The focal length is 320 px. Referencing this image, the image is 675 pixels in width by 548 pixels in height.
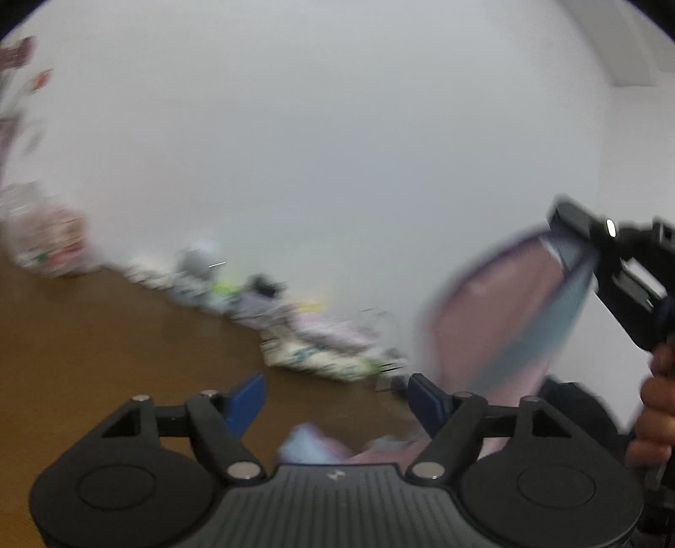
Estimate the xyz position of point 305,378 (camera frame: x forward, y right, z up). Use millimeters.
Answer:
(569, -60, -136)

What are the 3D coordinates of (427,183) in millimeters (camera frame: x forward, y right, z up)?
(762, 237, 321)

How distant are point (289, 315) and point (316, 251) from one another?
0.24 m

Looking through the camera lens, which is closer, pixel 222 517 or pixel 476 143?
pixel 222 517

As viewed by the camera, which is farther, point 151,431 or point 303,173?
point 303,173

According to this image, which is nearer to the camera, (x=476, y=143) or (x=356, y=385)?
(x=356, y=385)

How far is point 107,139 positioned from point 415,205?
77.4 cm

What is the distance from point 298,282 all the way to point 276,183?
24.0cm

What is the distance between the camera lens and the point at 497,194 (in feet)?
2.77

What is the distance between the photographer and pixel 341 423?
48.1 centimetres

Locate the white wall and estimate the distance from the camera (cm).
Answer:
[338,148], 65.9 cm

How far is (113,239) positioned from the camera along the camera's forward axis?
560 mm

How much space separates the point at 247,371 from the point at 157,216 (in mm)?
398

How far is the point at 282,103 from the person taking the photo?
579 mm

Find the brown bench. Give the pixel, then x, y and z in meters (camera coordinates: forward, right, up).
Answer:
(106, 337), at (0.364, -0.337, -0.047)

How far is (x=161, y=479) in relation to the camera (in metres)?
0.05

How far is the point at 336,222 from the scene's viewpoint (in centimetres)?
72.7

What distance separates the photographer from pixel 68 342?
0.994 ft

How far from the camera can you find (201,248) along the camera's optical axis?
593 millimetres
